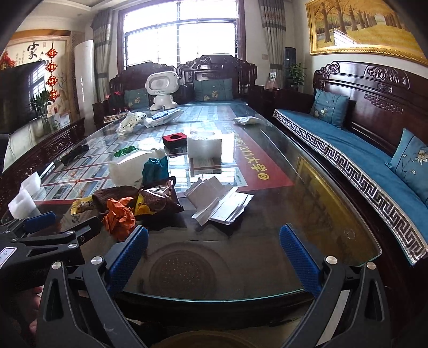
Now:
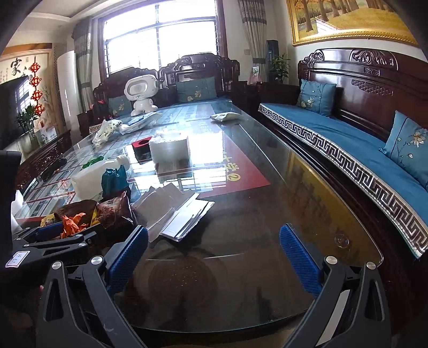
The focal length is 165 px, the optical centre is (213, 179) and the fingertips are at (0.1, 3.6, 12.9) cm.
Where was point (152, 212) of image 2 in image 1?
[201, 200]
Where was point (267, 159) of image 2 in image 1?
[289, 163]
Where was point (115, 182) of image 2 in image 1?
[159, 172]
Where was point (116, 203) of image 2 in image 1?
[163, 190]
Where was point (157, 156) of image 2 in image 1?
[193, 151]
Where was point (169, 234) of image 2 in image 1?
[219, 219]
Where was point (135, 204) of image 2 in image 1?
[186, 192]
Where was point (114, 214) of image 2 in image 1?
[164, 199]
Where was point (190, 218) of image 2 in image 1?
[237, 207]
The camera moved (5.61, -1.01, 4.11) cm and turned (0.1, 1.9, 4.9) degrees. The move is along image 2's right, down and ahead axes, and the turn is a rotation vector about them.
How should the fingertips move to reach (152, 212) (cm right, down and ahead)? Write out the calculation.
Match in image 1: (201, 200)
Lens distortion: too large to triangulate
Estimated depth ≈ 20.1 cm
Right of the camera ≈ -7.9 cm
Down from the camera ≈ 4.3 cm
From the fingertips = (right, down, depth) - fingertips = (-7.9, 4.3, 20.1) - (0.1, 3.6, 12.9) = (-8.0, 0.7, 7.2) cm
Would the fingertips close on that exact spot? no
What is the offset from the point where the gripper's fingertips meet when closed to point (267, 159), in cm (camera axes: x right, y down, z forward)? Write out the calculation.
Match in image 1: (289, 163)
Lens distortion: too large to triangulate
Estimated depth ≈ 34.1 cm
Right of the camera ≈ 11.8 cm
Down from the camera ≈ -4.4 cm
From the fingertips = (right, down, depth) - fingertips = (11.8, -4.4, 34.1) - (0.1, 3.6, 12.9) = (11.7, -8.0, 21.2) cm
Would the fingertips close on that exact spot? no
